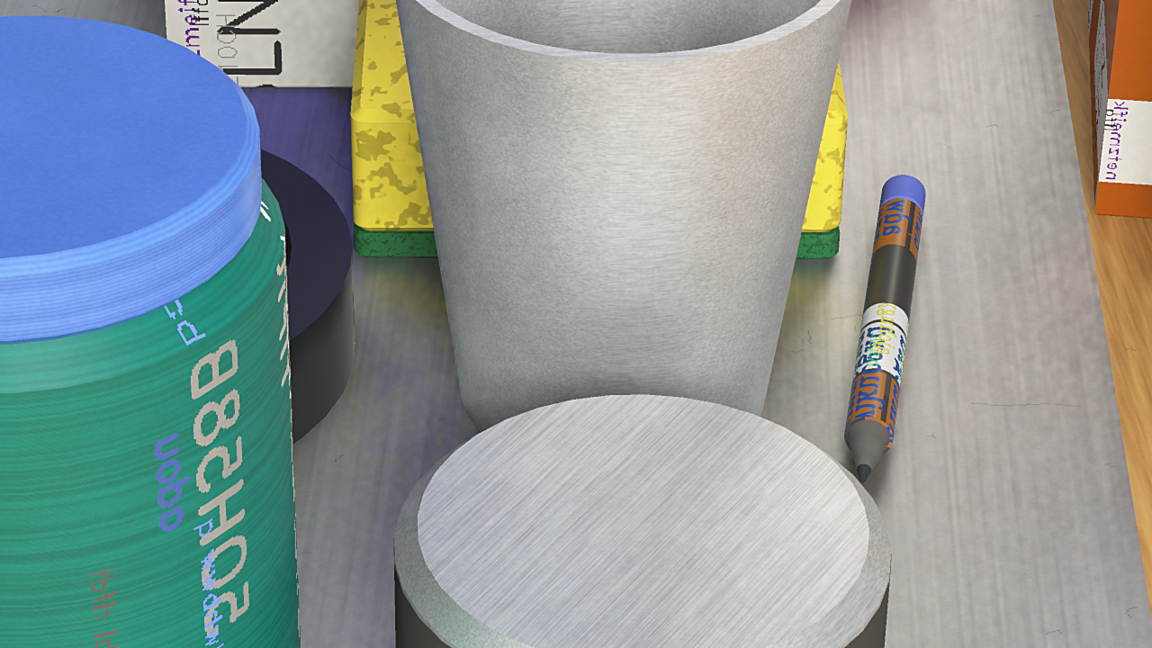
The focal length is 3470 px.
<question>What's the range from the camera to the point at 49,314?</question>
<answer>20 inches</answer>
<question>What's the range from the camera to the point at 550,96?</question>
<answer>24 inches</answer>
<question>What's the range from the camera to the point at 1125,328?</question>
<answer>28 inches</answer>
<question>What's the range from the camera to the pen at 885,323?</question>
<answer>27 inches</answer>
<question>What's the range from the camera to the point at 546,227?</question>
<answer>25 inches</answer>
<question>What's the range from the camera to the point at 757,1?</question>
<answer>26 inches</answer>
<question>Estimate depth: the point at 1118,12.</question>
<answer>28 inches</answer>
